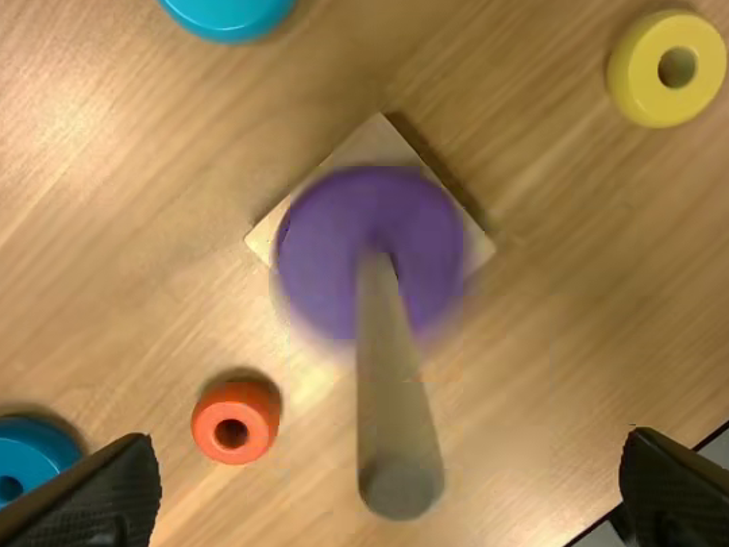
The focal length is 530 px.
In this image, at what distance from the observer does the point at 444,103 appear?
243 millimetres

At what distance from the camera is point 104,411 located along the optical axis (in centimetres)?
28.5

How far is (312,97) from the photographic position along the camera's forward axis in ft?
0.79

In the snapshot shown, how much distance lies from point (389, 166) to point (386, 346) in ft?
0.39

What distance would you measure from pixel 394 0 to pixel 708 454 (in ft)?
1.00

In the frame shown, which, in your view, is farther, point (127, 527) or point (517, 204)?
point (517, 204)

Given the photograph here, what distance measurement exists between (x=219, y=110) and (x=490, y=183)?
132mm

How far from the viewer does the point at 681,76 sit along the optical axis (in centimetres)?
22.7

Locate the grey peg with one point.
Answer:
(400, 416)

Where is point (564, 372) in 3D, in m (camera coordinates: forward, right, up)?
(0.282, 0.109, -0.053)

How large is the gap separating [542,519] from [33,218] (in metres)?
0.32

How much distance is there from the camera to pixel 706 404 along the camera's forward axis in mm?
290

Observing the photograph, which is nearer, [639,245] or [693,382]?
[639,245]

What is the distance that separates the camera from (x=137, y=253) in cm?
26.1

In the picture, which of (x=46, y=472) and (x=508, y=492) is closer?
(x=46, y=472)

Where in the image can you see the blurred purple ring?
(338, 254)

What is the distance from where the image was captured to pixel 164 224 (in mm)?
257

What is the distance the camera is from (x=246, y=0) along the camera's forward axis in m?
0.21

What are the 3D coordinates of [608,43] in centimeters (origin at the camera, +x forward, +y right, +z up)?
(23.7, 11.2, 10.6)
